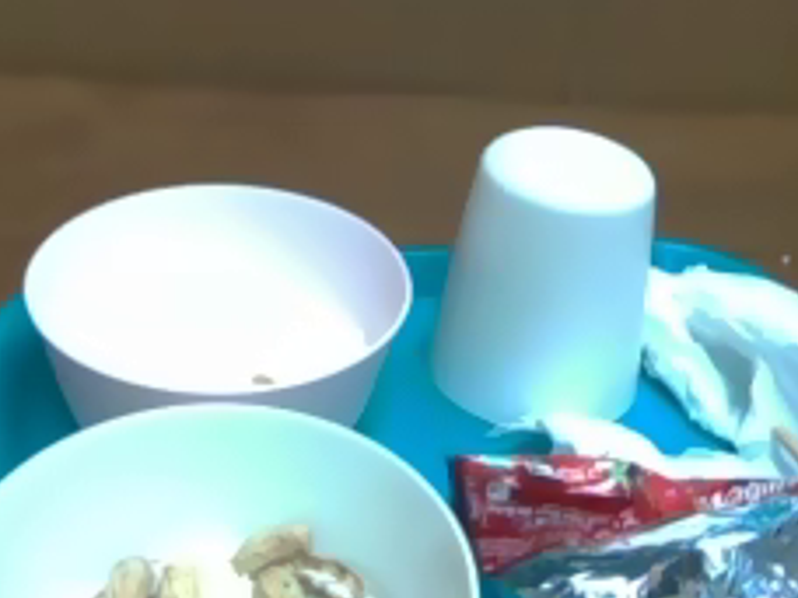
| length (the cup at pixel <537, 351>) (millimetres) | 96 |
